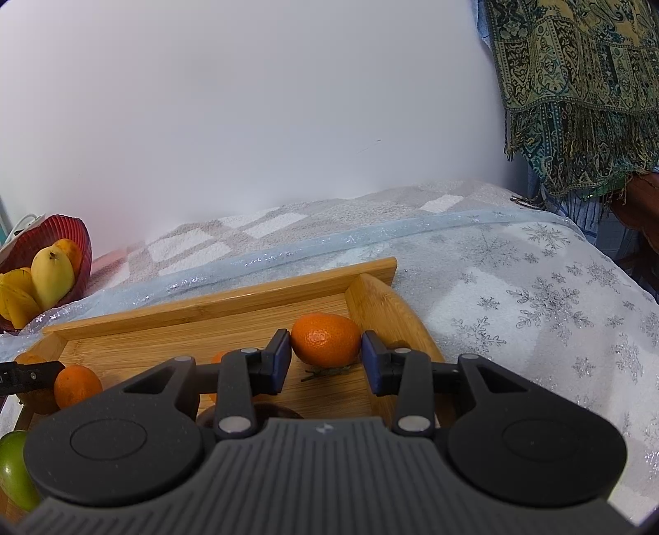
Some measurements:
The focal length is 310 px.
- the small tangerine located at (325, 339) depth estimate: 5.2 inches
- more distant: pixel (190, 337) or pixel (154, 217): pixel (154, 217)
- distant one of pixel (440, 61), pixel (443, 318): pixel (440, 61)
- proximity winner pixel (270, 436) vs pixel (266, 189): pixel (270, 436)
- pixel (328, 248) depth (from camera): 12.2 inches
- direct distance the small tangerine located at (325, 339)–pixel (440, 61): 19.2 inches
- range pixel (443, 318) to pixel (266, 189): 15.3 inches
